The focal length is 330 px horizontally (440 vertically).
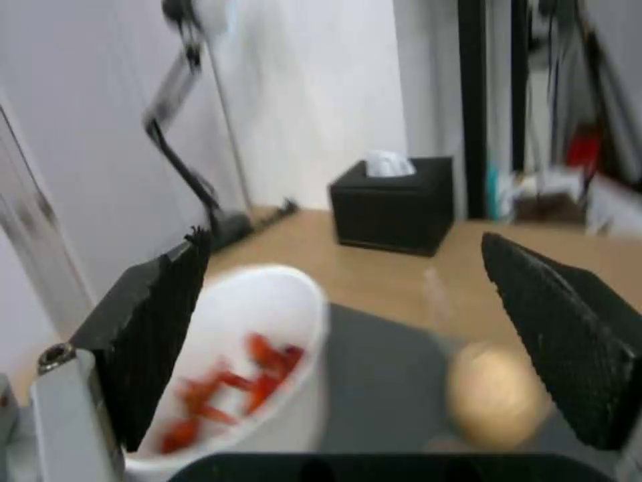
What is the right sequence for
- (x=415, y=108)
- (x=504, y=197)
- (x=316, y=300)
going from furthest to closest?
(x=504, y=197) > (x=415, y=108) > (x=316, y=300)

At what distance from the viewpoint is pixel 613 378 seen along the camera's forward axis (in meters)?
0.070

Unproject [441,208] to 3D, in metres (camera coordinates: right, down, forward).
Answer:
(0.206, -0.038, 0.559)

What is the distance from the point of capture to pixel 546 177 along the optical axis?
0.950m

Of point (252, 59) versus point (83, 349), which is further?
point (252, 59)

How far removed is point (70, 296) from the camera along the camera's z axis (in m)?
0.811

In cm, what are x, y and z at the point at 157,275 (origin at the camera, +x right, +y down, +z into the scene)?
(-4.7, 0.8, 9.3)

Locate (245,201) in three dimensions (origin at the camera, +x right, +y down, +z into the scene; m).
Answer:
(-0.227, -0.083, 0.987)

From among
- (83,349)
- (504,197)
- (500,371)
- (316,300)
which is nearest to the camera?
(83,349)

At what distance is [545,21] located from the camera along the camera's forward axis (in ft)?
5.531

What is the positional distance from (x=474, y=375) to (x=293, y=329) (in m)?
0.205

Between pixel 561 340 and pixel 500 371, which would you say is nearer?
pixel 561 340

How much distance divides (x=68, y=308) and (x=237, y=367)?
2.093 ft

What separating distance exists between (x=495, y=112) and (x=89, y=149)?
125.7cm

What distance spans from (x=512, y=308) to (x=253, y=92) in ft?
2.728

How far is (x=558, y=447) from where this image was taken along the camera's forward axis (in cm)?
26.9

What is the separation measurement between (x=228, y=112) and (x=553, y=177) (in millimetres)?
951

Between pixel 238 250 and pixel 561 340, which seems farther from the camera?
pixel 238 250

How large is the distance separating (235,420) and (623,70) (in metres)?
2.855

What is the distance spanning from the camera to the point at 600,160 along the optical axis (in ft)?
6.927

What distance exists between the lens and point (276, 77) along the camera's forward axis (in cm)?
77.7

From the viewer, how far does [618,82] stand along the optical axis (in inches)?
81.36

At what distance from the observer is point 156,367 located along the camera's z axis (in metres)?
0.090
